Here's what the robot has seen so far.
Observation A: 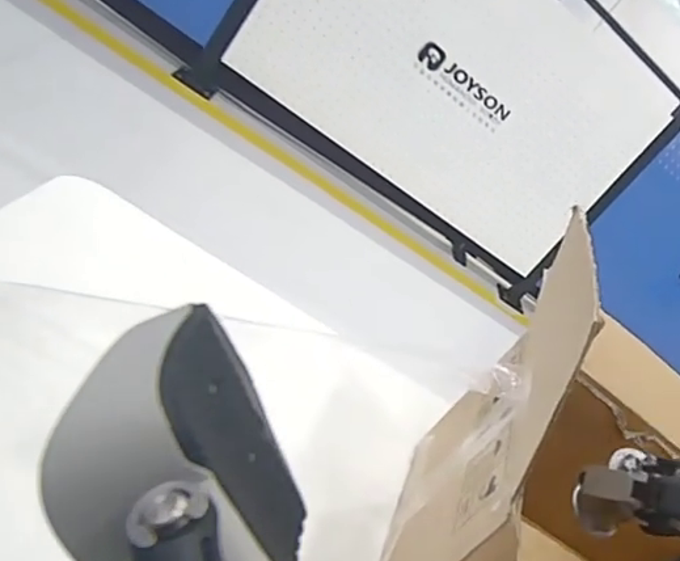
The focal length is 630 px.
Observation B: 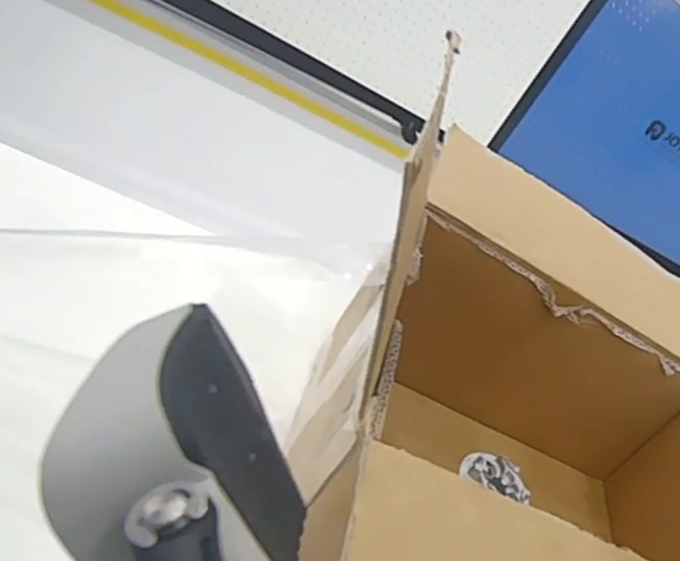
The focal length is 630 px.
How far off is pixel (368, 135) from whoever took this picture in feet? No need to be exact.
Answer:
8 feet
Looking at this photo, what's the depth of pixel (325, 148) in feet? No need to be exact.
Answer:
7 feet
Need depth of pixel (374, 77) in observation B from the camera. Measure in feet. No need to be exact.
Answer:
8 feet
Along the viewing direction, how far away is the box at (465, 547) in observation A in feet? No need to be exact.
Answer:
1 foot
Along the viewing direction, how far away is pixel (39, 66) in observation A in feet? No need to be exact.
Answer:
7 feet
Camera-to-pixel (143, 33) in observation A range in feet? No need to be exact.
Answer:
8 feet
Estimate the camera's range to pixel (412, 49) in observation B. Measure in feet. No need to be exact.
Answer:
8 feet
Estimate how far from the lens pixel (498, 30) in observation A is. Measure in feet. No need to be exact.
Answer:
7 feet
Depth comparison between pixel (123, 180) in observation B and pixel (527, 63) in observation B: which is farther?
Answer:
pixel (527, 63) in observation B
